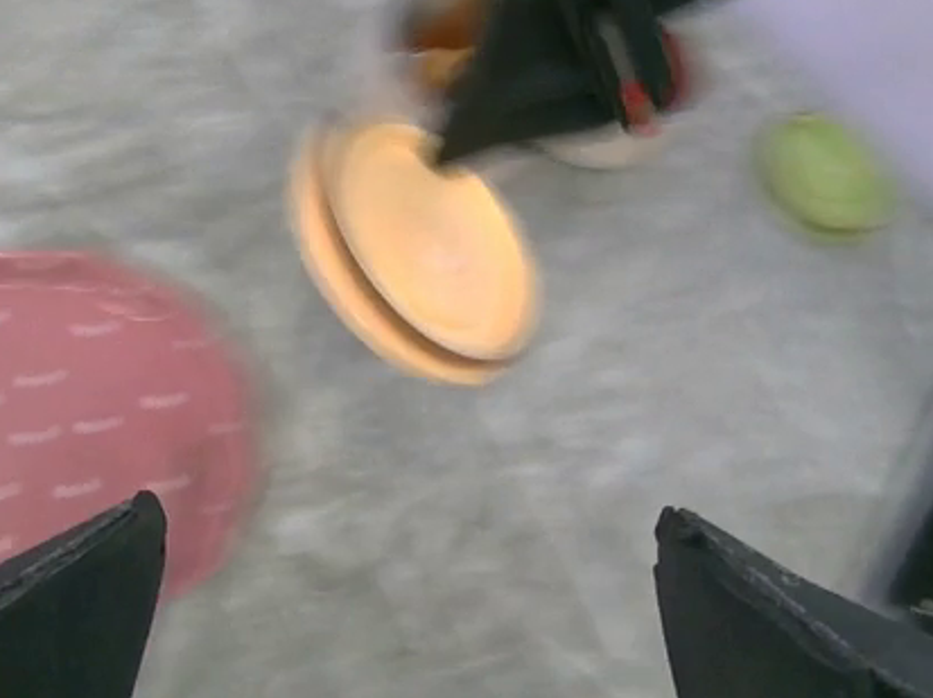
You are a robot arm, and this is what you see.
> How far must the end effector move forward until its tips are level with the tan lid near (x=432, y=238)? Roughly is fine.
Roughly 0.21 meters
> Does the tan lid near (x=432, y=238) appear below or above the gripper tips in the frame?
Above
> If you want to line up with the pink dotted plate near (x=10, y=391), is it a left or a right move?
Left
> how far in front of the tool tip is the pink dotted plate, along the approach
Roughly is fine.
Roughly 0.19 meters
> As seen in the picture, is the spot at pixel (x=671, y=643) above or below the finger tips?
Below
